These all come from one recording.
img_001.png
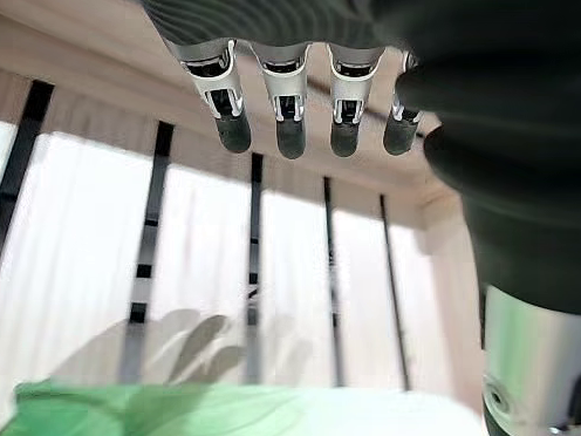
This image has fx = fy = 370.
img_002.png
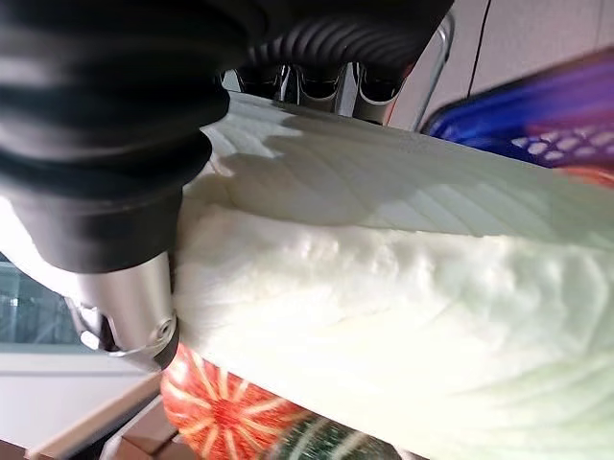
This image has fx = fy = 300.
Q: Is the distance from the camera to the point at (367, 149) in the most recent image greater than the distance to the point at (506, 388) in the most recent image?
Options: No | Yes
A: Yes
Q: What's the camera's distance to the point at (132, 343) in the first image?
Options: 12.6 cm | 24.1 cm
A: 24.1 cm
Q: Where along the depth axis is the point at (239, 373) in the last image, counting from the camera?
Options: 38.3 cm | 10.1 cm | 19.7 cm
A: 10.1 cm
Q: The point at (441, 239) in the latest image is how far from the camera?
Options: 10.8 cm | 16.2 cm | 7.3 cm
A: 7.3 cm
